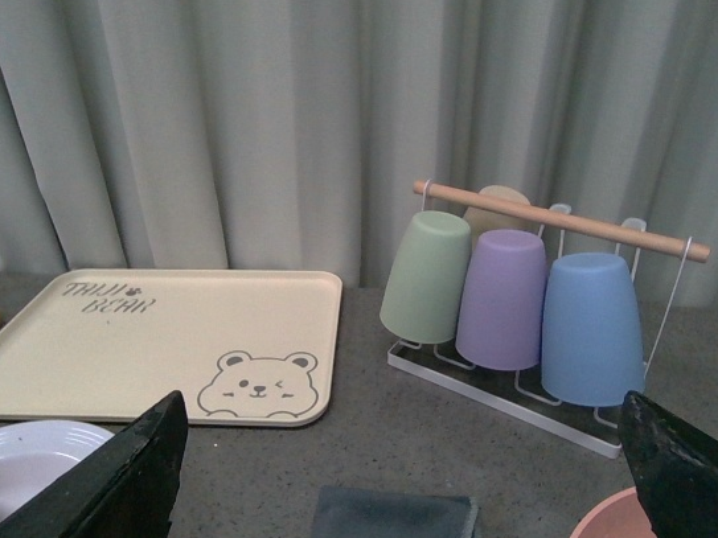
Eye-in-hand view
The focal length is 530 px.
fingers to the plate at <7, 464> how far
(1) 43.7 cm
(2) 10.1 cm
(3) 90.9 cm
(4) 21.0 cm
1
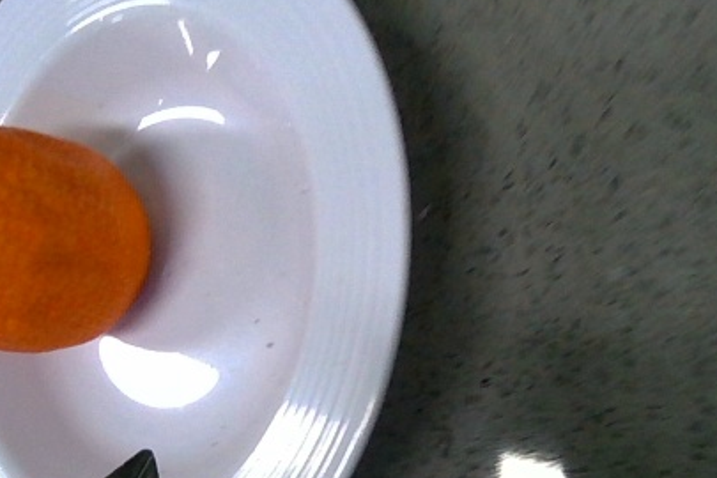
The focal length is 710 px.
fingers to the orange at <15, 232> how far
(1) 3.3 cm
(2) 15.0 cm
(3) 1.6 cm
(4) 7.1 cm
2
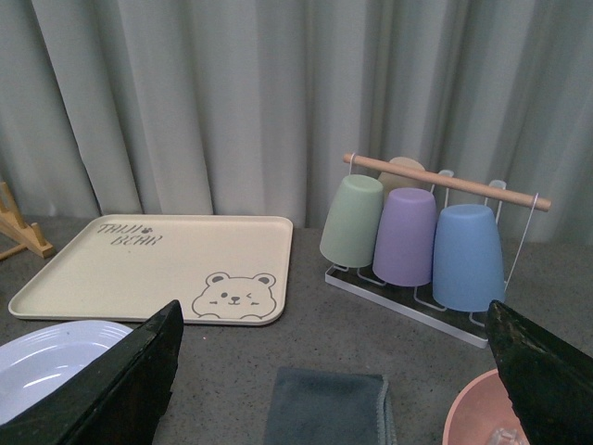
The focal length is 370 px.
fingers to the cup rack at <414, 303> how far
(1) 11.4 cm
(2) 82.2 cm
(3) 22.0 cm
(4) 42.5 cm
4
